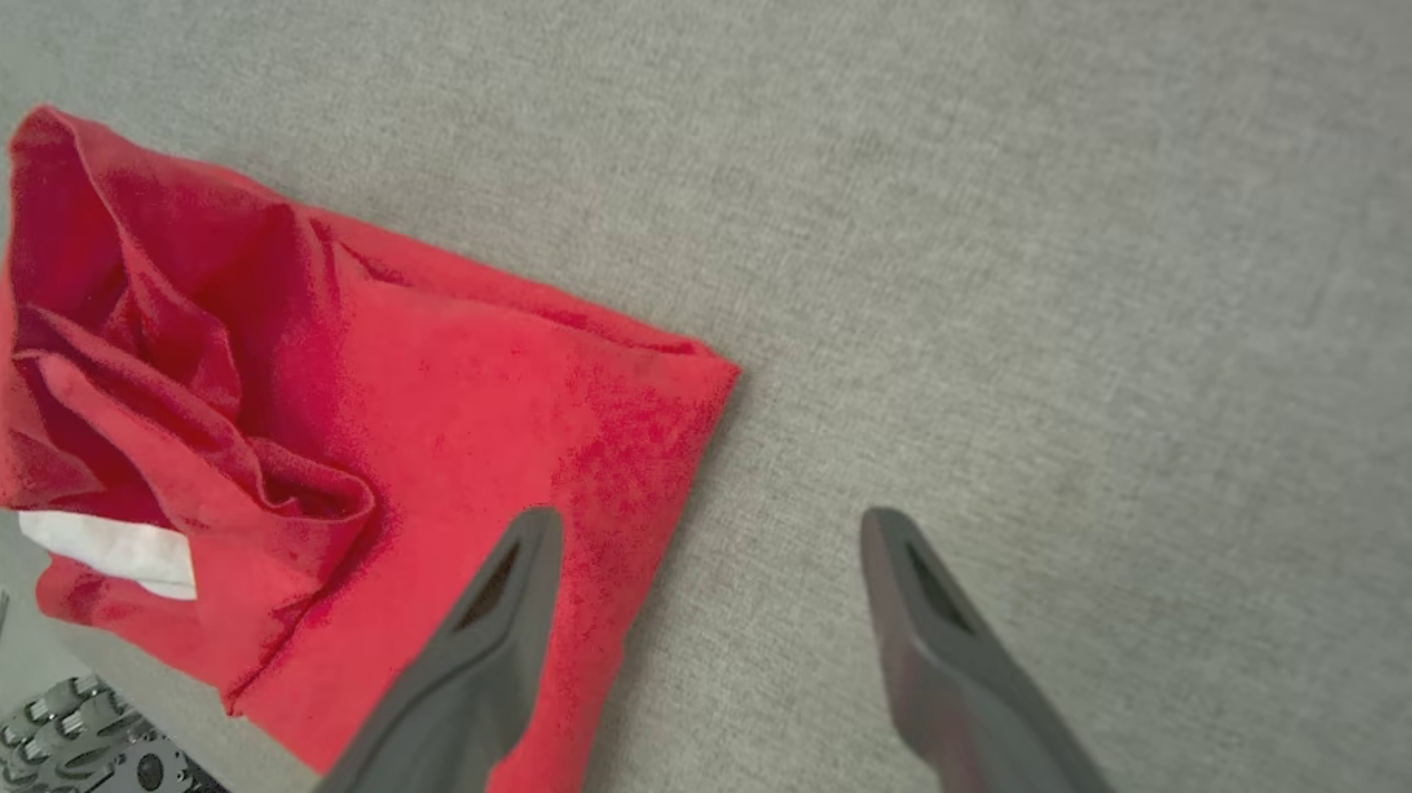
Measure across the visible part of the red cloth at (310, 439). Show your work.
True size ≈ 14.2 cm
Opposite edges: (219, 689), (387, 231)
Apparent size = √((387 - 219)² + (689 - 231)²) = 488 px
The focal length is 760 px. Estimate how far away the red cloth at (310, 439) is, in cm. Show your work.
Distance from the camera = focal length · true size / apparent size = 760 · 14.2 / 488 = 22.1 cm
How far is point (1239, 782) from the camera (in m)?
0.15
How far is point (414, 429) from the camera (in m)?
0.20
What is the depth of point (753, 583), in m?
0.19
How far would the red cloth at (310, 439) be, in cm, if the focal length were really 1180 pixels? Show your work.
Distance from the camera = focal length · true size / apparent size = 1180 · 14.2 / 488 = 34.3 cm
